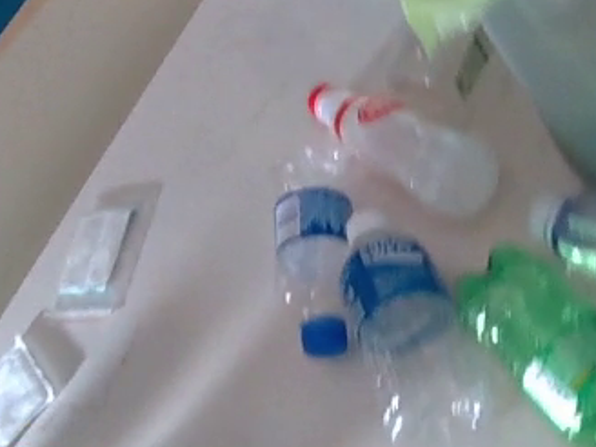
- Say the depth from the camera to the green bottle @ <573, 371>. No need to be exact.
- Close to 33 cm.
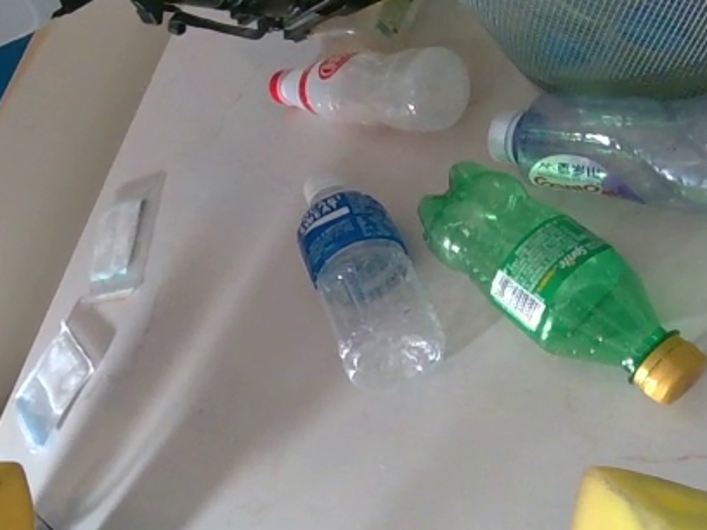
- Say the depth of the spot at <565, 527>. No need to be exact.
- Close to 34 cm.
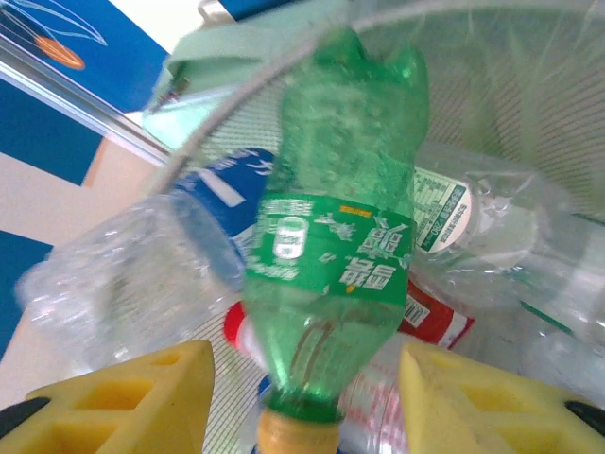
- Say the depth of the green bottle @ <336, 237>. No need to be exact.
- Close to 12 cm.
